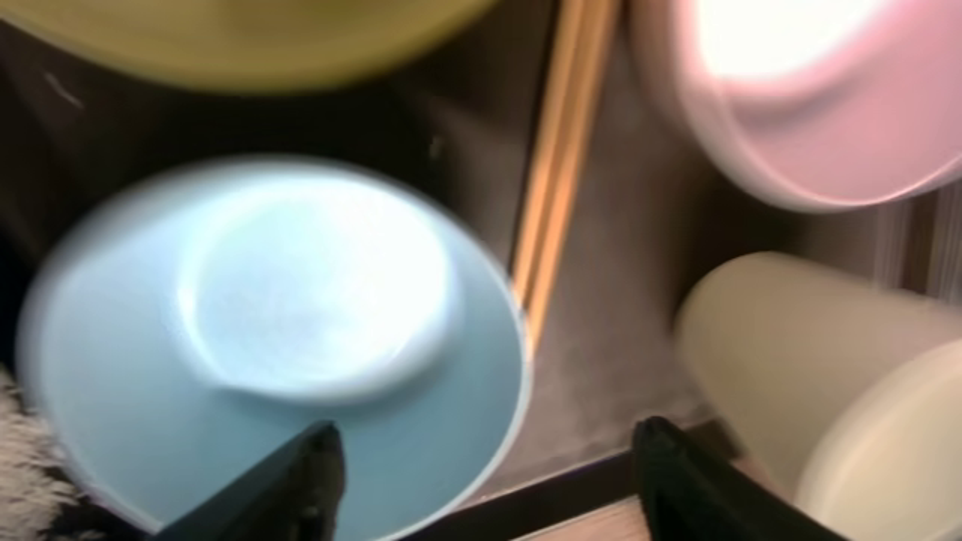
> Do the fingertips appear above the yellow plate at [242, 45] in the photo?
no
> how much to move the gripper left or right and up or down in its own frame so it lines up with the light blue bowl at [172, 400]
left by 0.096 meters; down by 0.030 meters
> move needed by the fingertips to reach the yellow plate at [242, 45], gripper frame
left by 0.065 meters; up by 0.069 meters; forward by 0.074 meters
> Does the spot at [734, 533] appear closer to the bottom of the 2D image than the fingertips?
yes
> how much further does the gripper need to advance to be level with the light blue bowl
0.046 meters
